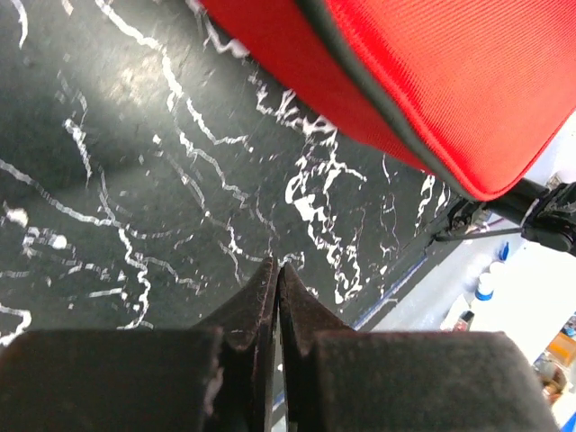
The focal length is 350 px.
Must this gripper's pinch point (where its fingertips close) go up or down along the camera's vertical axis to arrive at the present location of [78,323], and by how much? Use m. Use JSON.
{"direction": "down", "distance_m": 0.042}

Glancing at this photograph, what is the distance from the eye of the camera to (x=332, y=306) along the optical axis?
0.395m

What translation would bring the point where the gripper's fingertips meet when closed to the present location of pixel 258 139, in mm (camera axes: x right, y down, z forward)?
(-12, -67, 65)

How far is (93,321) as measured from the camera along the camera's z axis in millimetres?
207

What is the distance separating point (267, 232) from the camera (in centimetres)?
26.4

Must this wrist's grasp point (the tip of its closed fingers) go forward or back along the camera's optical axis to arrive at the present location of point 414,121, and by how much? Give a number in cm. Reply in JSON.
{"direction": "back", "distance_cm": 2.3}

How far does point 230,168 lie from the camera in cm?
21.3

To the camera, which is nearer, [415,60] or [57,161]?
[415,60]

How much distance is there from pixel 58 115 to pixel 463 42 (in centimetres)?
15.8

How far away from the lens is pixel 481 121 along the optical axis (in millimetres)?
150

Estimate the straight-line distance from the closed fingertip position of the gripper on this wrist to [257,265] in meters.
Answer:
0.129

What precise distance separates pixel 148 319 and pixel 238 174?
0.114 meters

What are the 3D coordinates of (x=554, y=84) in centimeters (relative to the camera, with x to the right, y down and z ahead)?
(13.4, -6.6, 17.1)

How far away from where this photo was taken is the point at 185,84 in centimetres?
17.0

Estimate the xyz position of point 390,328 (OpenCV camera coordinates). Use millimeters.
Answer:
(176, 178, 569)

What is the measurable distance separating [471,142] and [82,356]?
0.164 meters

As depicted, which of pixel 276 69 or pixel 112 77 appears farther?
pixel 276 69

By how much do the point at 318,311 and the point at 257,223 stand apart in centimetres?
16.7

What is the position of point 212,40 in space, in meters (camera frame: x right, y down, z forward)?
(-0.033, -0.085, 0.167)

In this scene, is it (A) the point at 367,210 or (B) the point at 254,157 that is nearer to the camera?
(B) the point at 254,157

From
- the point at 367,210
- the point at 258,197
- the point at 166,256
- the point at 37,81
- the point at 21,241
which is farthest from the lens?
the point at 367,210

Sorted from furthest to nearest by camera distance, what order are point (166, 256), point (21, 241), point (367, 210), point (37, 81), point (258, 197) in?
1. point (367, 210)
2. point (258, 197)
3. point (166, 256)
4. point (21, 241)
5. point (37, 81)

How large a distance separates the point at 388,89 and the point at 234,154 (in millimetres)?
114

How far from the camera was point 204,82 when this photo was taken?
0.575ft

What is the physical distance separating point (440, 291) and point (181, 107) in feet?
2.010

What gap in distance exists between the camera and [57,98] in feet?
0.463

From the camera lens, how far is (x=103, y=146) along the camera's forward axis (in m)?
0.161
